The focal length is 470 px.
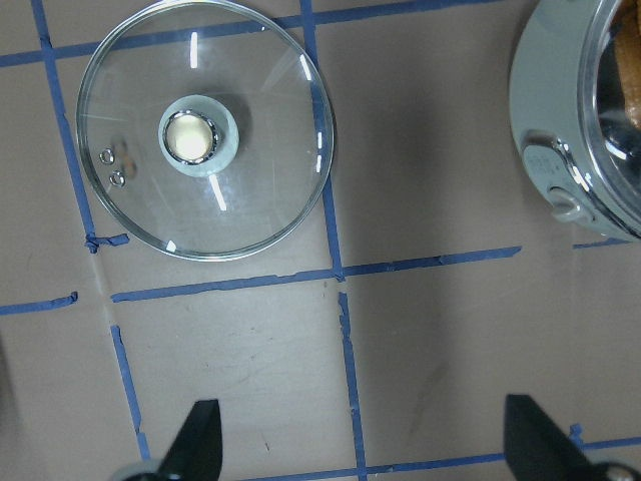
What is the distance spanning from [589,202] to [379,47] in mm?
213

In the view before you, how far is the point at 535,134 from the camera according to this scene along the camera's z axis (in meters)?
0.369

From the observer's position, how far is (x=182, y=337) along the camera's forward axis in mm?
495

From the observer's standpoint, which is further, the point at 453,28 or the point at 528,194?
the point at 528,194

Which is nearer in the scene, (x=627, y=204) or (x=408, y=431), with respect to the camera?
(x=627, y=204)

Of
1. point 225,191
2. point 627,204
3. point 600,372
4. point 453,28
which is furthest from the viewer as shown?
point 600,372

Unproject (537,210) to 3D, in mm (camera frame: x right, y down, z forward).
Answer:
(201, -27, 451)

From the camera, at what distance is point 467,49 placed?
0.402 m

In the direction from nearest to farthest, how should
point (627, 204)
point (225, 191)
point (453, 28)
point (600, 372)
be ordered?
1. point (627, 204)
2. point (453, 28)
3. point (225, 191)
4. point (600, 372)

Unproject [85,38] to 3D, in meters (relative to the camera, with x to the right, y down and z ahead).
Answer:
(-0.209, -0.173, 0.401)

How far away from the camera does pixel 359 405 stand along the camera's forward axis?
52.3 cm

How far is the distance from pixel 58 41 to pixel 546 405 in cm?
61.5

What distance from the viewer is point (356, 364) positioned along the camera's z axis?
510mm

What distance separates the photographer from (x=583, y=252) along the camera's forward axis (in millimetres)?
466

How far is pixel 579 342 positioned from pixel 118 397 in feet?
1.663

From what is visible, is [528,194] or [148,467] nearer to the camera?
[528,194]

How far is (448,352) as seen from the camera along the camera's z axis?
1.666 feet

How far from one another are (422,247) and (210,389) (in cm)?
27.6

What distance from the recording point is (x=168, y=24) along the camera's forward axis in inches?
15.67

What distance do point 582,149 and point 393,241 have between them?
0.188m

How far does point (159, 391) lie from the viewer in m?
0.515

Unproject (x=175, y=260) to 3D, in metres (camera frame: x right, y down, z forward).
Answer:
(-0.153, 0.021, 0.469)

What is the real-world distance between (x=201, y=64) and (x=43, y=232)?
0.754 ft
